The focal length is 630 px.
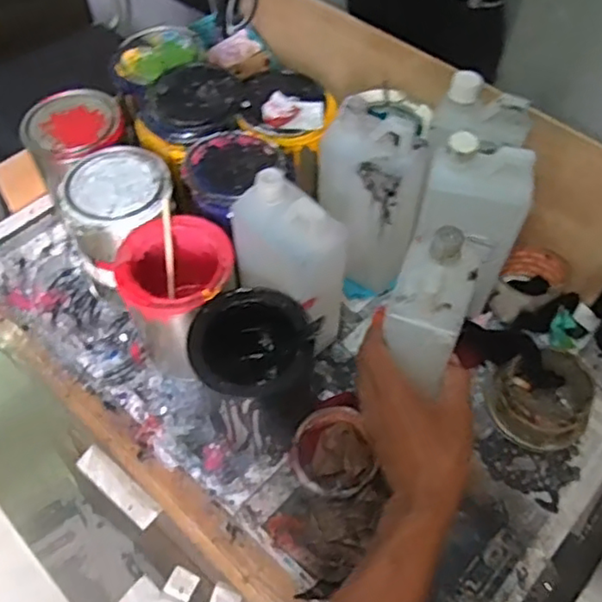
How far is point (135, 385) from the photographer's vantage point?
645 millimetres

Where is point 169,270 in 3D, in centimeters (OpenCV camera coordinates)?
(-12.7, -2.9, 60.3)

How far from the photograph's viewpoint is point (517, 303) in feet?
2.150

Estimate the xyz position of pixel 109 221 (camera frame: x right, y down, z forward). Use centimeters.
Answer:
(-18.1, -7.5, 58.9)

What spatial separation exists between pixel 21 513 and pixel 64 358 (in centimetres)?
56.1

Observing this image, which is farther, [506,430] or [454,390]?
[506,430]

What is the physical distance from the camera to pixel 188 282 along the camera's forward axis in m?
0.644

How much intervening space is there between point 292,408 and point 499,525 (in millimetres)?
219

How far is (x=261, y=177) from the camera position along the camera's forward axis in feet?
1.698

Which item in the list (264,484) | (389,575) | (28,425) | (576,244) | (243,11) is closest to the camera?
(389,575)

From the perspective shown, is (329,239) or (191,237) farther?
(191,237)

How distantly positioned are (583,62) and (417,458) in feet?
1.530

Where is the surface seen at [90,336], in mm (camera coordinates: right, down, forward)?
(-228, 39, 678)

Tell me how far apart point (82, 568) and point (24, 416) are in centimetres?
28.1

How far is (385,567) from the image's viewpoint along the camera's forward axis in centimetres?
38.6

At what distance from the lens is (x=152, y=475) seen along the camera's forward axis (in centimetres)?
59.7

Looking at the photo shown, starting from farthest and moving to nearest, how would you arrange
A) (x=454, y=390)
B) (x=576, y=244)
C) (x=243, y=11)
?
(x=243, y=11) > (x=576, y=244) > (x=454, y=390)

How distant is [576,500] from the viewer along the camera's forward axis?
0.583 meters

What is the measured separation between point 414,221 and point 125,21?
85.8 cm

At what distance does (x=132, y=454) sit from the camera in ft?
1.989

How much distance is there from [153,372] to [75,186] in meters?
0.202

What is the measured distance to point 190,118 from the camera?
640 mm
